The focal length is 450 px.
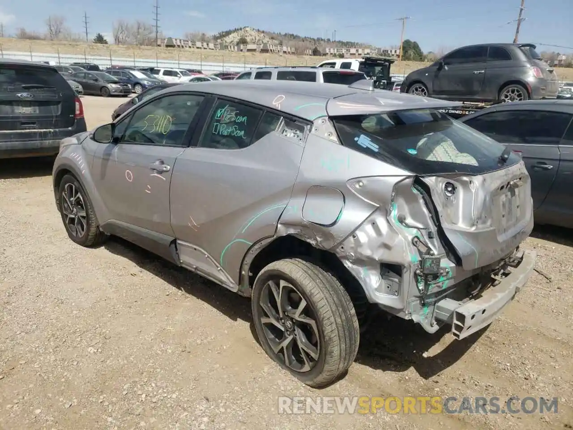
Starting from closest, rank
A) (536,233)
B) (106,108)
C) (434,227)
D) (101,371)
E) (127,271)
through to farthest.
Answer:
1. (434,227)
2. (101,371)
3. (127,271)
4. (536,233)
5. (106,108)

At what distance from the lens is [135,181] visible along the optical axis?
12.2 ft

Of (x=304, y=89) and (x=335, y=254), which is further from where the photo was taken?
(x=304, y=89)

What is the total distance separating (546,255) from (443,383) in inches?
109

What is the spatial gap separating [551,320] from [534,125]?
2757mm

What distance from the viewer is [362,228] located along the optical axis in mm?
2371

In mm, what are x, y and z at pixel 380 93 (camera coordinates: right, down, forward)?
(662, -854, 3166)

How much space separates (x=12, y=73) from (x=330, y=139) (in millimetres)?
6235

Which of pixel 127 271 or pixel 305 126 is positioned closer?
pixel 305 126

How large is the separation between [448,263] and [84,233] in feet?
12.1

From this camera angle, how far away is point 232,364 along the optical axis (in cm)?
298

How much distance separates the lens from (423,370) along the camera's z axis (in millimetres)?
3010

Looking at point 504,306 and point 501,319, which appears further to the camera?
point 501,319

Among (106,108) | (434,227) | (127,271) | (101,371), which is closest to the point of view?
(434,227)

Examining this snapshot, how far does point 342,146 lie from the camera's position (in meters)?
2.56

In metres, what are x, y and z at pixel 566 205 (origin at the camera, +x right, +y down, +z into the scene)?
(3.06, -0.11, 4.91)

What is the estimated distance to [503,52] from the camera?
30.3ft

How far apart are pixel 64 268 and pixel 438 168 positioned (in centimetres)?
351

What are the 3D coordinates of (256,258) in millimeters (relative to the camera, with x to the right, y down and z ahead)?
(-201, 291, 3033)

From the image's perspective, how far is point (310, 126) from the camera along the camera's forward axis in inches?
107

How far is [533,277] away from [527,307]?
2.29 feet

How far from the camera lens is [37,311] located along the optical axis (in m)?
3.53

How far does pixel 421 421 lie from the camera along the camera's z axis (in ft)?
8.40
